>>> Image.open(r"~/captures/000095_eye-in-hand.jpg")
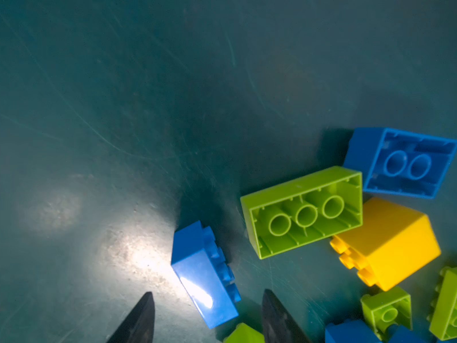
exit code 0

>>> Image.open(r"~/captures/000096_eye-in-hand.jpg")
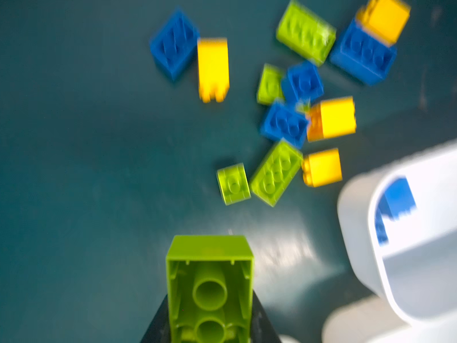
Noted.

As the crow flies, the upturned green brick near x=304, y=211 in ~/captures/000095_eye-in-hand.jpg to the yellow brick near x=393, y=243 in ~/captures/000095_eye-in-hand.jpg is 51 mm.
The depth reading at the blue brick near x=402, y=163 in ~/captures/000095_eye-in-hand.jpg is 120 mm.
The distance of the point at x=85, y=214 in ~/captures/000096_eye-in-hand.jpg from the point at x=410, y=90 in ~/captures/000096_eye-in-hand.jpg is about 441 mm.
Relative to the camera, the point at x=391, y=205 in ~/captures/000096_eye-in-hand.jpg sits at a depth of 249 mm.
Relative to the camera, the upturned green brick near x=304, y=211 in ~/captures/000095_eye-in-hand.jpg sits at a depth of 120 mm.
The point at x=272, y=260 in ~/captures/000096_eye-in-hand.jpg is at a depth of 258 mm.
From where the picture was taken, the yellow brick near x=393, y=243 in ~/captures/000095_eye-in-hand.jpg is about 118 mm away.
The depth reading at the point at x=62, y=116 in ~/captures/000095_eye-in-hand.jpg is 96 mm.
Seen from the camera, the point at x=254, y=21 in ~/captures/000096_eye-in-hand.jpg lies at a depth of 249 mm.
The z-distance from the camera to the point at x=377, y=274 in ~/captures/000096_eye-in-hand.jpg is 211 mm.
